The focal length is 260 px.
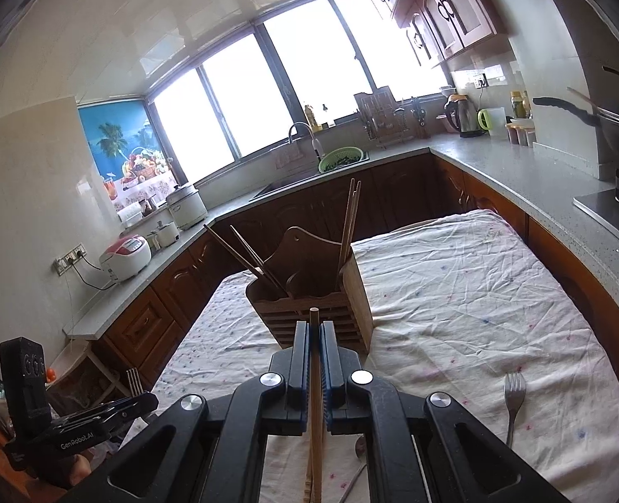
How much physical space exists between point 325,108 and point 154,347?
1.89m

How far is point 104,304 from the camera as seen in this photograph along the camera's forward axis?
0.99m

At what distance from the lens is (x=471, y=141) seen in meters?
1.02

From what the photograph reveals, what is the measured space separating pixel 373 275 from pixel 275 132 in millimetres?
1920

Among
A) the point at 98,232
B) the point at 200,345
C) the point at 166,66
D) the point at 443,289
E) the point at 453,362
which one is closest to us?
the point at 453,362

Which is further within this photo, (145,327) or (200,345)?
(145,327)

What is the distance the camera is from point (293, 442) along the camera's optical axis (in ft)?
0.82

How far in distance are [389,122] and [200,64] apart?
1790 millimetres

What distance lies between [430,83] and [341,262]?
6.673 ft

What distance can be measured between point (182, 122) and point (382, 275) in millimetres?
2505

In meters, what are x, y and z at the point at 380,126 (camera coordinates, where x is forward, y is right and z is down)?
(1.522, 0.470, -0.832)

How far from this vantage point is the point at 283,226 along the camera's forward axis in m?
1.60

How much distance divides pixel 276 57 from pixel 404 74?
105.3 centimetres

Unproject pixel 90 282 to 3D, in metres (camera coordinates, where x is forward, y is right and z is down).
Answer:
(1.137, -1.340, 0.173)

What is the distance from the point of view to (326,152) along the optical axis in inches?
70.94

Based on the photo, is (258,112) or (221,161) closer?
(258,112)

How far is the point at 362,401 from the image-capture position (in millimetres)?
68

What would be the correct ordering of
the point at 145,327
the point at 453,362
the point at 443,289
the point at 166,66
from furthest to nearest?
the point at 166,66 → the point at 145,327 → the point at 443,289 → the point at 453,362

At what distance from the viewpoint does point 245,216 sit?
1610 millimetres

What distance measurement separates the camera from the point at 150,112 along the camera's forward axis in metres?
1.99

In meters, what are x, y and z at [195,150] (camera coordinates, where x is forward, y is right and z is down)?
(2.220, -1.112, -0.997)

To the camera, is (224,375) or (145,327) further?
(145,327)

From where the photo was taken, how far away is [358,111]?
1.58m
